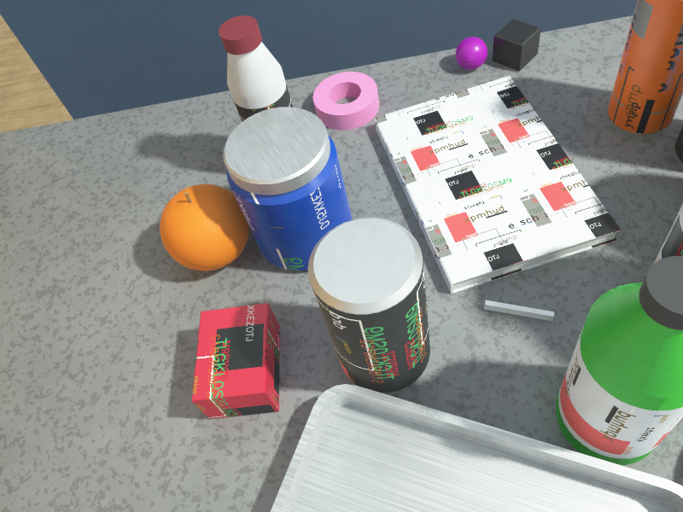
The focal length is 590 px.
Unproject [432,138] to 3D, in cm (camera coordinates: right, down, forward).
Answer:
(8.1, -10.5, 52.8)

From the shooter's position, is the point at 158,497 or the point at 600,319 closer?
the point at 600,319

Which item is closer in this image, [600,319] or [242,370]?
[600,319]

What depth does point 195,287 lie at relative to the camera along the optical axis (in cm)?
49.4

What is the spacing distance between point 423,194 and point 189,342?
0.736 ft

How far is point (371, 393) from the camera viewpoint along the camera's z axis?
38.9 centimetres

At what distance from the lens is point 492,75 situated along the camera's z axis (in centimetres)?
58.4

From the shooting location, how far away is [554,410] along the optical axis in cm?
38.9

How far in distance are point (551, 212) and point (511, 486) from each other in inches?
8.31

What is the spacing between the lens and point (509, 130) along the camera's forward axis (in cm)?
51.9

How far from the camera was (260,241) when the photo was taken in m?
0.46

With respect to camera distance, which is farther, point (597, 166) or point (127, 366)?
point (597, 166)

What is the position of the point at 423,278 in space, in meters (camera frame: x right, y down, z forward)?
(0.047, 0.013, 0.337)

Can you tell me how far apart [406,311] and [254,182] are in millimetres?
143

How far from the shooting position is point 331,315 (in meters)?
0.34

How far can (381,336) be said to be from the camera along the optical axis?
341 mm

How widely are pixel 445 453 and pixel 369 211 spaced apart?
21.5 centimetres
